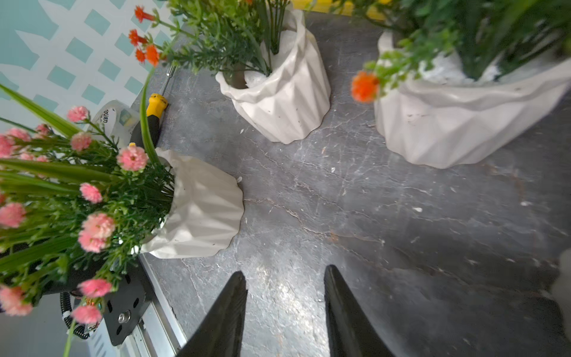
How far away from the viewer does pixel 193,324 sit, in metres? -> About 0.204 metres
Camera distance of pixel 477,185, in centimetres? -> About 13.9 centimetres
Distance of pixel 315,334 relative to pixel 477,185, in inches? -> About 6.1 inches
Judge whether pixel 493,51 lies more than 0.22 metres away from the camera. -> No
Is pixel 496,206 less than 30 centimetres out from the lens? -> Yes
